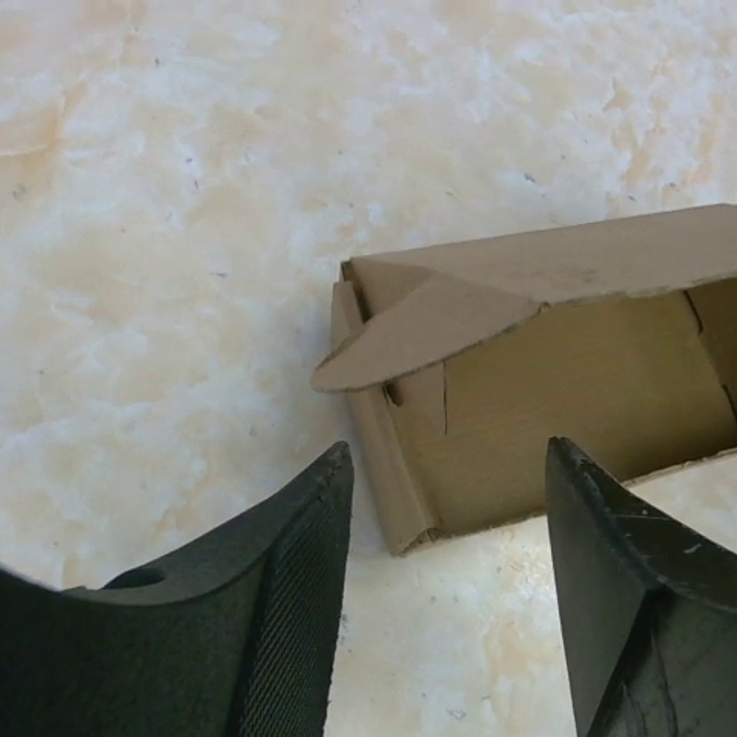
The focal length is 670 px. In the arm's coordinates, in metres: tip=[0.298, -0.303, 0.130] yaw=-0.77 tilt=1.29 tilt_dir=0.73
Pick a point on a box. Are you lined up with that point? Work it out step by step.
Box: at (602, 333)
Going straight down, the gripper lands at: (387, 532)
Offset right in the image: about 0.099 m
Offset up in the image: about 0.097 m
Image right, in the arm's axes = (cos(yaw), sin(yaw)) = (cos(-0.77), sin(-0.77)) = (0.718, -0.696)
Image up, in the arm's axes = (-sin(yaw), cos(yaw)) = (0.696, 0.718)
Move = offset right * image right + offset up * image up = 0.099 * (0.718, -0.696) + 0.097 * (0.696, 0.718) = (0.139, 0.001) m
New position = tip + move = (0.298, -0.303) + (0.139, 0.001) = (0.437, -0.302) m
Distance to move = sqrt(0.139^2 + 0.001^2) = 0.139 m
Lined up (within 0.02 m)? 0.139 >= 0.02, so no
